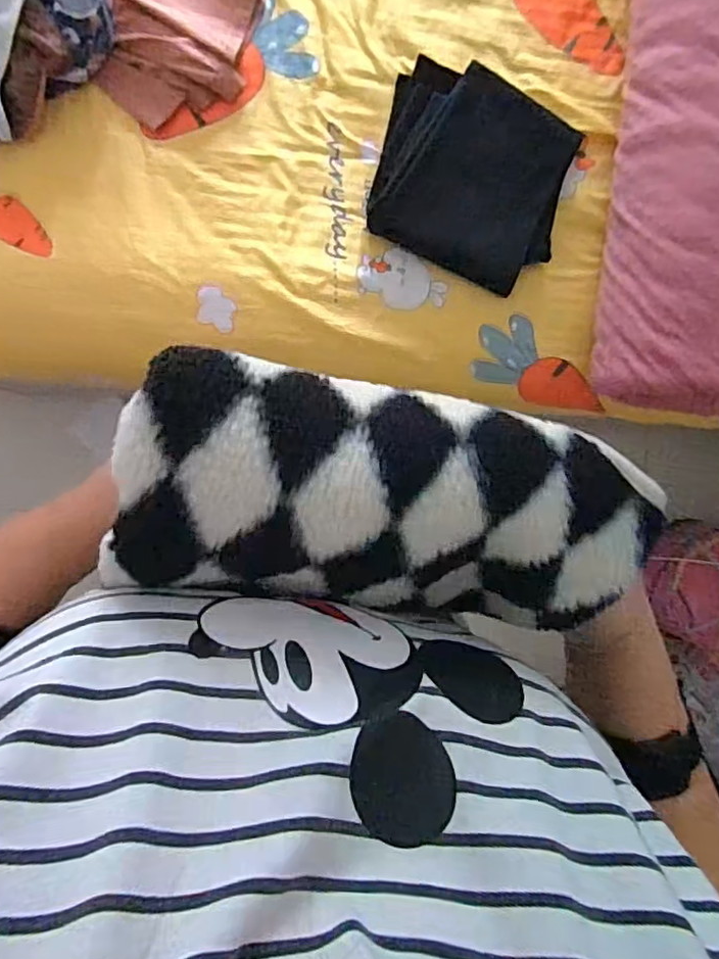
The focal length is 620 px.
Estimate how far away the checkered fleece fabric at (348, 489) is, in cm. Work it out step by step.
Opposite edges: (112, 460), (665, 518)
Actual size ≈ 26.9 cm
Apparent size = √((665 − 112)² + (518 − 460)²) = 556 px
Depth = focal length × actual size ÷ apparent size = 620 × 26.9 ÷ 556 = 30.0 cm
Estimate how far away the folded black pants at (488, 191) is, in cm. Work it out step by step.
Opposite edges: (498, 76), (445, 271)
Actual size ≈ 29.2 cm
Apparent size = √((498 − 445)² + (271 − 76)²) = 202 px
Depth = focal length × actual size ÷ apparent size = 620 × 29.2 ÷ 202 = 89.6 cm
